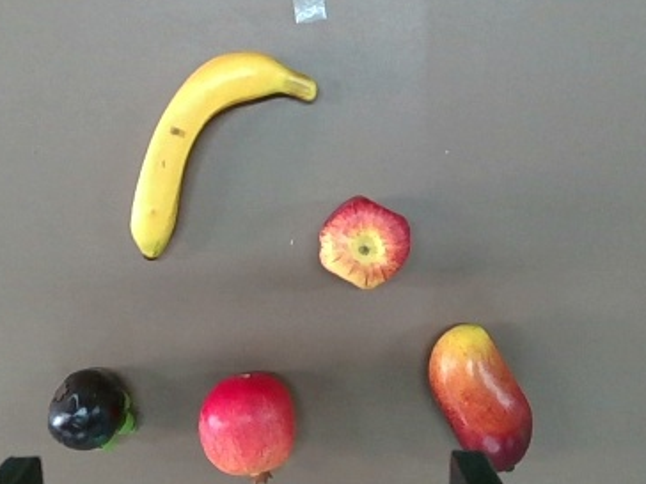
Looking through the camera, the spot at (527, 68) is about 53.9 centimeters away.
Seen from the camera, the spot at (476, 135) lies at a depth of 54.8 centimeters.
The spot at (591, 25) sits 53.4 centimeters from the camera.
The depth at the spot at (554, 433) is 59.3 centimeters.
The distance between the camera and the spot at (362, 66) comes out to 53.7 centimeters.
The spot at (118, 293) lies at roughly 56.7 centimeters from the camera.
The depth at the spot at (389, 367) is 58.1 centimeters.
